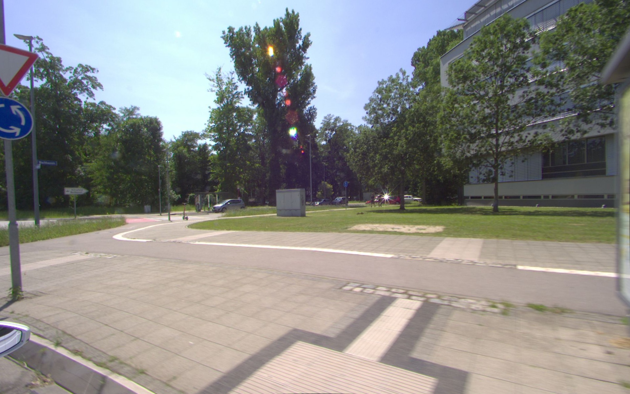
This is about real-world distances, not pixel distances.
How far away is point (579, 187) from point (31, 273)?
29.8 meters

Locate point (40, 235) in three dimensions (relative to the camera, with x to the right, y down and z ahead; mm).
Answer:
(-10622, 1196, 12456)

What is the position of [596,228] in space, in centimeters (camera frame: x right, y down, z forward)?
(792, 69, 908)

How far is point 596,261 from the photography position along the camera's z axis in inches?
221

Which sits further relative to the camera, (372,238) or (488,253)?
(372,238)

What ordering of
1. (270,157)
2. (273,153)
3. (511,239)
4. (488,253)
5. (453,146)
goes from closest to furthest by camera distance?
(488,253)
(511,239)
(453,146)
(273,153)
(270,157)

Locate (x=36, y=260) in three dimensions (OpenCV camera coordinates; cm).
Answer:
(-649, 128, 750)

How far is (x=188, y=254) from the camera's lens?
7401mm

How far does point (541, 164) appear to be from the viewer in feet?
83.9

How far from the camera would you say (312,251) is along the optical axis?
23.6ft

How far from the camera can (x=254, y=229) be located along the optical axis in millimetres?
12340

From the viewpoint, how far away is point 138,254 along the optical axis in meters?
7.71

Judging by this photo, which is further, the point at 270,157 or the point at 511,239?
the point at 270,157

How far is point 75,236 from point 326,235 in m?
10.0

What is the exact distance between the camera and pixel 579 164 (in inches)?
911

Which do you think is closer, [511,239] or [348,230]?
[511,239]

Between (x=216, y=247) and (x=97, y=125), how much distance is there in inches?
1923

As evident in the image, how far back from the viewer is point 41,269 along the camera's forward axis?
257 inches

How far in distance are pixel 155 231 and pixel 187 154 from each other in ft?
159

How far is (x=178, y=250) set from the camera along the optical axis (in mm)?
8219

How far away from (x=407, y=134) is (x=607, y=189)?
13.6m

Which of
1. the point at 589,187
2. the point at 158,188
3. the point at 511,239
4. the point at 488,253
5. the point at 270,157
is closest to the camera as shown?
the point at 488,253

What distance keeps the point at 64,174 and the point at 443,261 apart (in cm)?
4732
